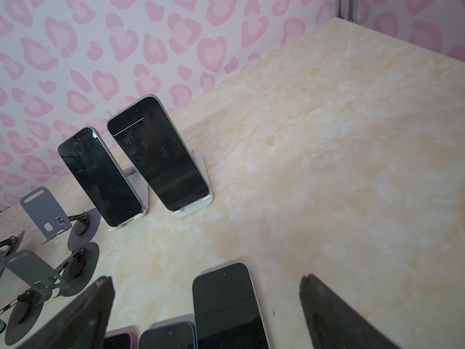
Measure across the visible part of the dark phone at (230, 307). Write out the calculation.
Actual size ~ 6.8 cm
Edge pixels: (194, 311), (257, 305)
Apparent size = sqrt((257 - 194)**2 + (311 - 305)**2) = 63 px
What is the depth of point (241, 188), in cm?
28.6
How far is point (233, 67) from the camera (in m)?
0.494
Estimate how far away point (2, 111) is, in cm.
48.8
